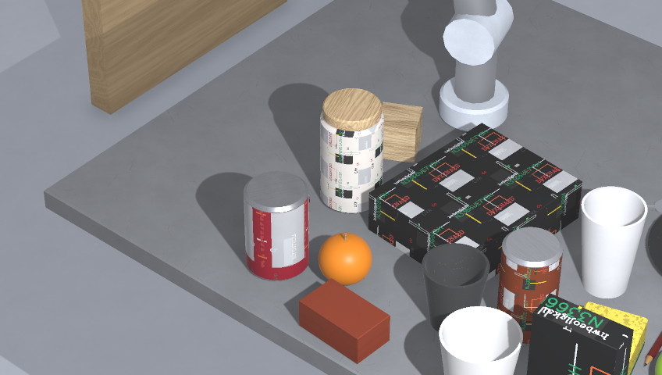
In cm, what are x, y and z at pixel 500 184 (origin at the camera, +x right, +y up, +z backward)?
(20.0, 0.3, -217.8)

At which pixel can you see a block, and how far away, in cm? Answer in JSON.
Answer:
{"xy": [401, 131], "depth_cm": 227.6}

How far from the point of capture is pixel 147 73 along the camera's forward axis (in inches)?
149.20

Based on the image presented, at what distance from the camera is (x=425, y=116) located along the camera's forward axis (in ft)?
7.81

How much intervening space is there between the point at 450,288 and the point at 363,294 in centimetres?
14.4

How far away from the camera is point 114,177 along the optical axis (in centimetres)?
228.0

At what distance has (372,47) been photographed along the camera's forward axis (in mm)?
2501

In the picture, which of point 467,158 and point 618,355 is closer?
point 618,355

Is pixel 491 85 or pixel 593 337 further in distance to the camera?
pixel 491 85

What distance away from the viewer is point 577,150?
232.5 centimetres

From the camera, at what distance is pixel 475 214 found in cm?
213.6

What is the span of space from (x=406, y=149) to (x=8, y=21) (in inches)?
75.91

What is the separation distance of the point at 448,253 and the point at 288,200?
18.9 centimetres

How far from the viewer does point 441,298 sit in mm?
2021

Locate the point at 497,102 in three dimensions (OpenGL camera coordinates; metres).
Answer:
(0.212, 0.108, -2.344)

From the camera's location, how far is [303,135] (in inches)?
92.43

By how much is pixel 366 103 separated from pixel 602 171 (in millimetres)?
330

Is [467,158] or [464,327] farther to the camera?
[467,158]
